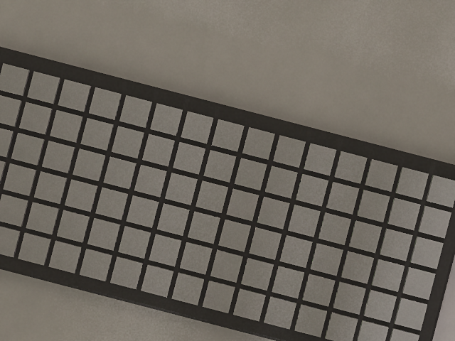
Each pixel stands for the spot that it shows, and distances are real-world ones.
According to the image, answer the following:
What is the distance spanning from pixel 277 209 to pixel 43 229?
141mm

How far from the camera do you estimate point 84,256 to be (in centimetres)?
58.1

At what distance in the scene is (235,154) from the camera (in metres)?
0.584

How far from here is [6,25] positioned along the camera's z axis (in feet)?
1.963

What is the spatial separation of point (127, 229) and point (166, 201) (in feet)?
0.093

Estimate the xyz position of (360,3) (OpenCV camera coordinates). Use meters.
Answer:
(0.082, -0.103, 0.598)

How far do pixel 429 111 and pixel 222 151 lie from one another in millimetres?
130

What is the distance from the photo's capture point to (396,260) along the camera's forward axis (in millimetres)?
584

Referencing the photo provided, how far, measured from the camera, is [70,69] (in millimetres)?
584

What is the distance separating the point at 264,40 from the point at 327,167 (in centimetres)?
8.8

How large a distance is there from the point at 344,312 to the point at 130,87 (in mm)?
187

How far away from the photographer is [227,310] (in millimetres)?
581

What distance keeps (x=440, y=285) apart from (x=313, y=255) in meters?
0.079

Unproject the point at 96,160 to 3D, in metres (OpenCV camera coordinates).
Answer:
(-0.078, -0.006, 0.581)

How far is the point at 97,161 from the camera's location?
58.1 centimetres

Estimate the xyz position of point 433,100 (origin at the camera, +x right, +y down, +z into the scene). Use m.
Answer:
(0.127, -0.043, 0.598)

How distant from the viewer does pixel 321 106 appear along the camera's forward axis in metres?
0.598

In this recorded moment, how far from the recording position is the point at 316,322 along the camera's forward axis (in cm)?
58.1
